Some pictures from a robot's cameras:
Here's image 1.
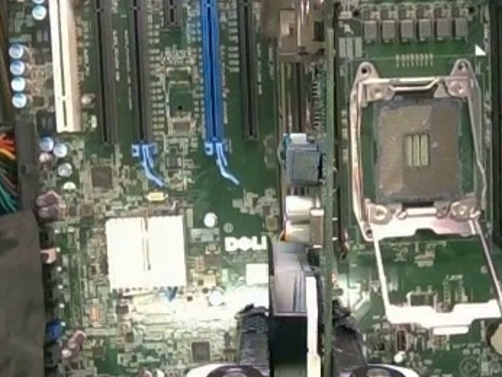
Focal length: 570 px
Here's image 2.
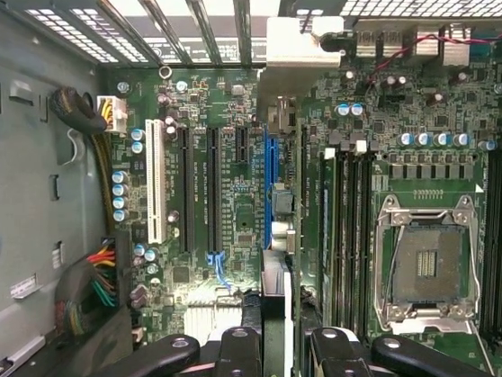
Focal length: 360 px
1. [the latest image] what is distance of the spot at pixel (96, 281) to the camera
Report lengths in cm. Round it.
Its depth is about 22 cm.
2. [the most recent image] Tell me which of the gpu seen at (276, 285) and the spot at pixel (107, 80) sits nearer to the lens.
The gpu seen at (276, 285), I think.
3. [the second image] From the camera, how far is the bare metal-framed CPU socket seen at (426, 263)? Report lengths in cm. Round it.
Depth: 26 cm.
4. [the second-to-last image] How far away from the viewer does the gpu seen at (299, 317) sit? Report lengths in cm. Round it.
That's 14 cm.
